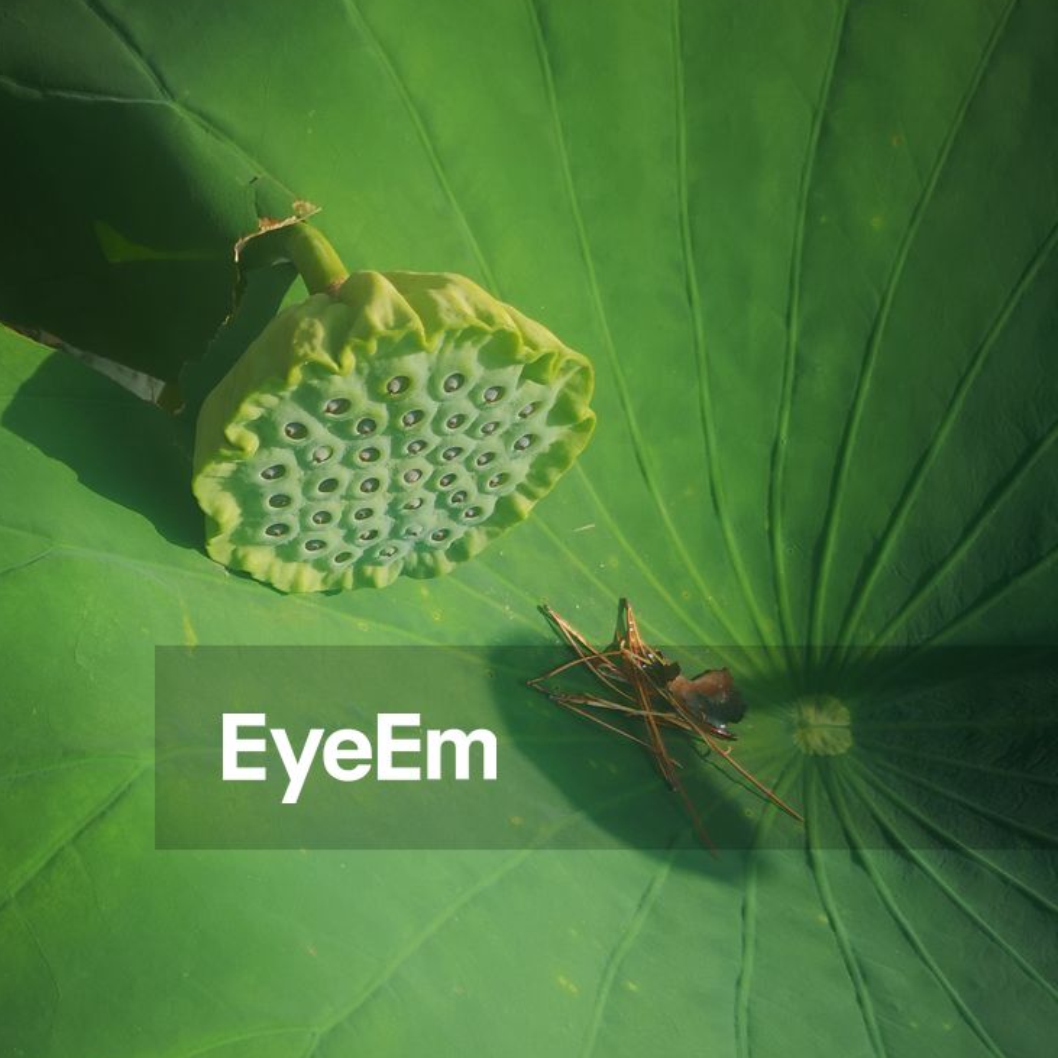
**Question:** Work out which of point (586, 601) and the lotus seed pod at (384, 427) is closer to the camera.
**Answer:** Closer: the lotus seed pod at (384, 427)

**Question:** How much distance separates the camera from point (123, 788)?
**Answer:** Looks like 0.407 meters.

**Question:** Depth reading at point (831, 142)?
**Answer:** Around 0.520 meters.

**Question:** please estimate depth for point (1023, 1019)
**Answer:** The depth is 0.487 meters.

